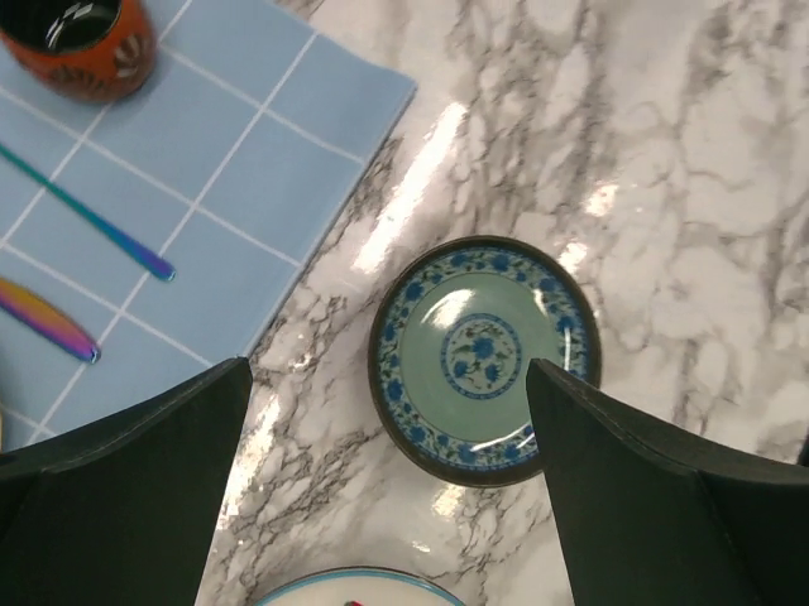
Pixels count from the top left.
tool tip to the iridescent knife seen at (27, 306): 27.0 cm
